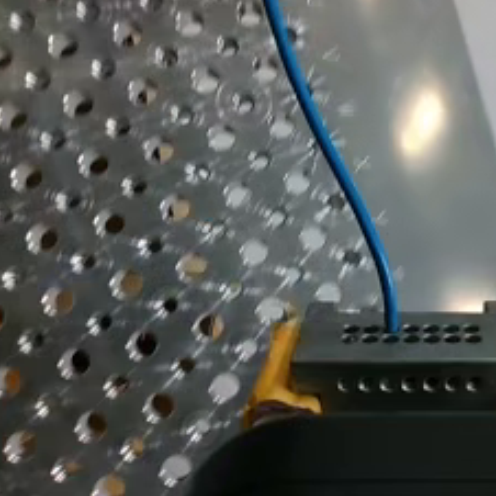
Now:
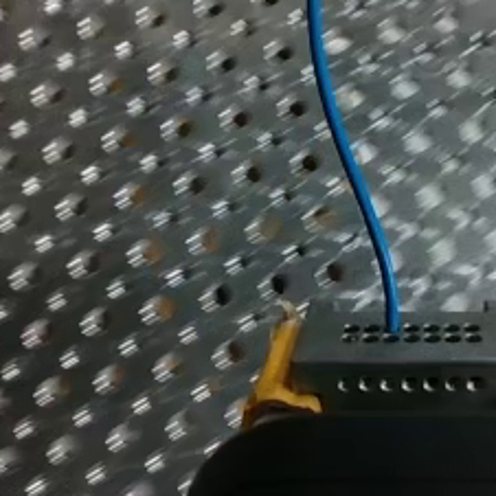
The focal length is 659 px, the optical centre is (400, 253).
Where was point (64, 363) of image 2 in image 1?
out of view
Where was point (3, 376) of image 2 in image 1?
out of view
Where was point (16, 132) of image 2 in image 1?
out of view
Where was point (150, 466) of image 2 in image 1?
out of view
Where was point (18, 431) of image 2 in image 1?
out of view
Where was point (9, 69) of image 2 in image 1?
out of view
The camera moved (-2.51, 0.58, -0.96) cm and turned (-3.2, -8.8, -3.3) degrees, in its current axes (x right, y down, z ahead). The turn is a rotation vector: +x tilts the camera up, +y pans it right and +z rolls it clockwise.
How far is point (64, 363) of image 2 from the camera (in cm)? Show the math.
Match in image 1: out of view, so can't triangulate
Estimated depth ≈ 22.2 cm
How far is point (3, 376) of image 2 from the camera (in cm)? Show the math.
Match in image 1: out of view, so can't triangulate
Estimated depth ≈ 22.1 cm
